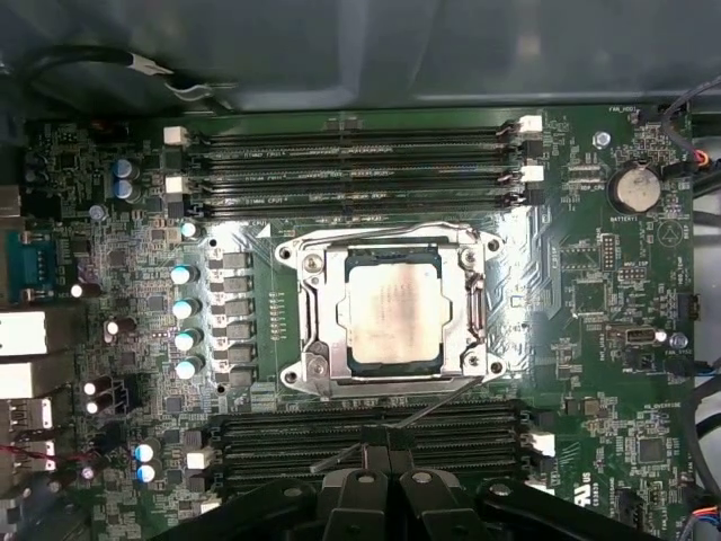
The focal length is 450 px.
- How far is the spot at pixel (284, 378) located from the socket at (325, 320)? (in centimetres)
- 3.3 cm.
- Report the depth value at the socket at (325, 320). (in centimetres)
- 19.9 cm.
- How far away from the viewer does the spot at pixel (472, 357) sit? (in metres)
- 0.202 m.
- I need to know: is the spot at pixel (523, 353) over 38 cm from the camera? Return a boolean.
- False
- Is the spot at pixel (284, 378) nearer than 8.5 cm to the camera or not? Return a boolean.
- False
